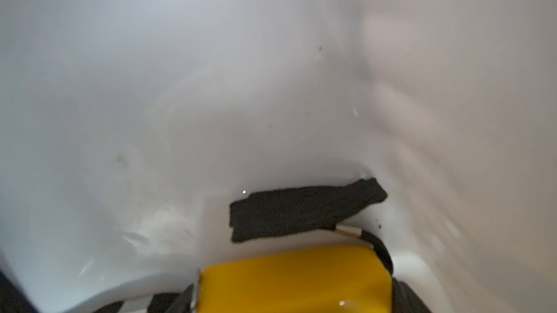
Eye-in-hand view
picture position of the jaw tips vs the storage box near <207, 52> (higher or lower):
Lower.
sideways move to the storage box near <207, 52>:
0.9 inches to the left.
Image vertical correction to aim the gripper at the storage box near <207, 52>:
Up.
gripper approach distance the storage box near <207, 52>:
0.3 inches.
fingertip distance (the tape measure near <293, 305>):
0.7 inches.
